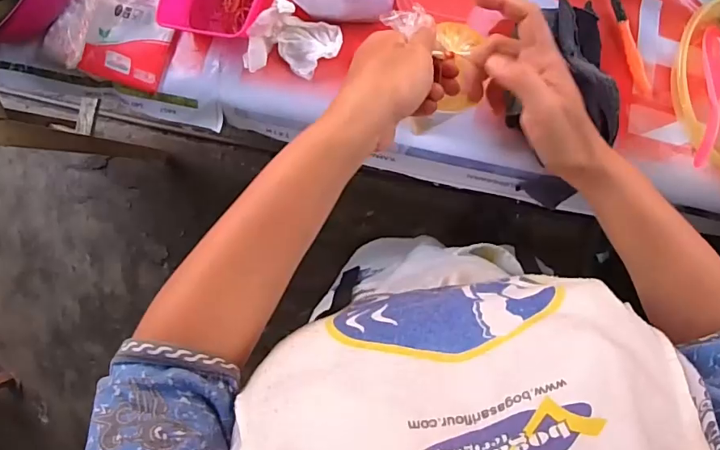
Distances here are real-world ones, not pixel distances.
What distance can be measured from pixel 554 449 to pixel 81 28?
65.4 cm

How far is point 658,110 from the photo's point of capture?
0.461 metres

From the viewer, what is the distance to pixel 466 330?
0.830 feet

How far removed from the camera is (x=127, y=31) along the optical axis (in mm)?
523

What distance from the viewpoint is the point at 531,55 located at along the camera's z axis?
29.6 centimetres

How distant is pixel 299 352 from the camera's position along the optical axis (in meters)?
0.266

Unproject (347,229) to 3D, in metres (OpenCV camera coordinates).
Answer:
(-0.032, 0.012, 1.327)

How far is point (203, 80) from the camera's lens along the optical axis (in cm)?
53.5

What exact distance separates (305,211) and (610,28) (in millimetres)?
396

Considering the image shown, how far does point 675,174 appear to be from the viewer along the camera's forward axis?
46.0 centimetres

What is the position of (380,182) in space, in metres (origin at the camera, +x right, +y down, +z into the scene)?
(0.050, -0.103, 1.210)

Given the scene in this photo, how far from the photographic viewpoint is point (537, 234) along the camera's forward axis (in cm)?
115.5

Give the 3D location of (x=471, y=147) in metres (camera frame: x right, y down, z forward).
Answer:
(0.115, -0.079, 0.500)

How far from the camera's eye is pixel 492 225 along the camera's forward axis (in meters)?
1.170

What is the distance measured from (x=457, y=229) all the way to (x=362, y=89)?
0.949 m
